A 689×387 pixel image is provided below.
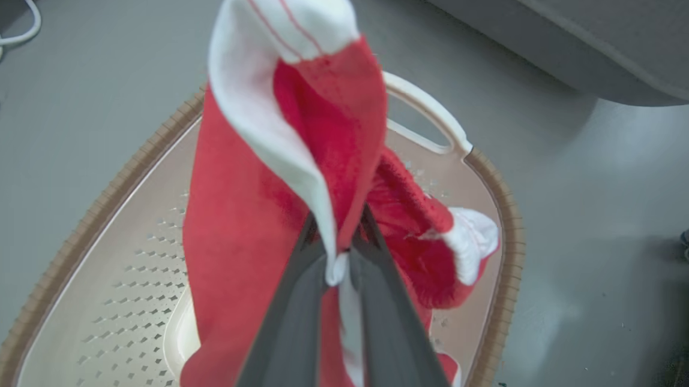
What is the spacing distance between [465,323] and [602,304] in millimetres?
269

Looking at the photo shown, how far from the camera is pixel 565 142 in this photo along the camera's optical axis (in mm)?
374

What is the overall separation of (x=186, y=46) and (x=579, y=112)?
1.751 ft

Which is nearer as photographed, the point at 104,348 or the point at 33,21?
the point at 104,348

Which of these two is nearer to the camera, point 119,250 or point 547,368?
point 119,250

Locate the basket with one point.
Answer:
[88,221]

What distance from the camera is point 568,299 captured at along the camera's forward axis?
12.87 inches

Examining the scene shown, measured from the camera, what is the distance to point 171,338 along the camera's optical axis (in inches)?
10.72

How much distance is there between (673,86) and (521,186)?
0.165 m

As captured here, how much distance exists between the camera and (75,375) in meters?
0.183

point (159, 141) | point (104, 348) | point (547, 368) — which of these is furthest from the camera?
point (547, 368)

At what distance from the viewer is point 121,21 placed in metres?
0.381

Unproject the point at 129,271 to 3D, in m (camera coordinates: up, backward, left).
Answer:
(-0.056, -0.209, 0.153)

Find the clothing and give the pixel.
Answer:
[233,230]

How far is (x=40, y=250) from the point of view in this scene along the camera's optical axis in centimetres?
30.5

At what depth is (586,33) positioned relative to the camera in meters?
0.259

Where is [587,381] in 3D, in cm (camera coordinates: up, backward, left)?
(-20.5, -30.7, -26.4)

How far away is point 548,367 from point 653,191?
0.896 ft

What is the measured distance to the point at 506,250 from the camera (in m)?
0.179
